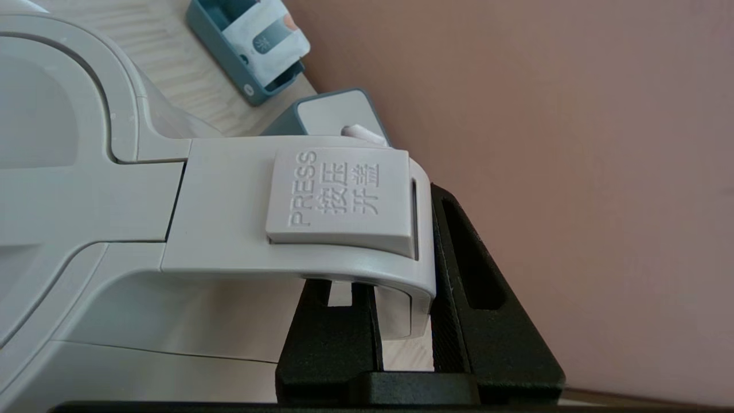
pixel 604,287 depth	0.508 meters
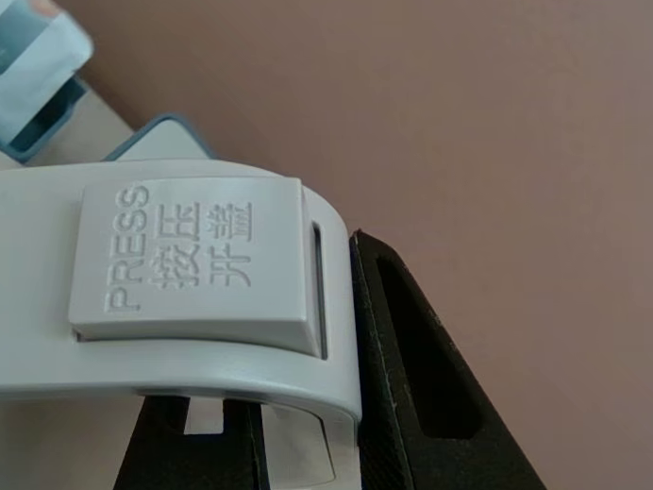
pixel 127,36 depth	0.374 meters
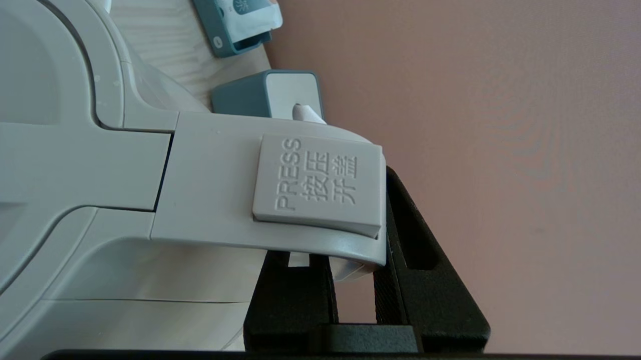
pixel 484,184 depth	0.465 meters
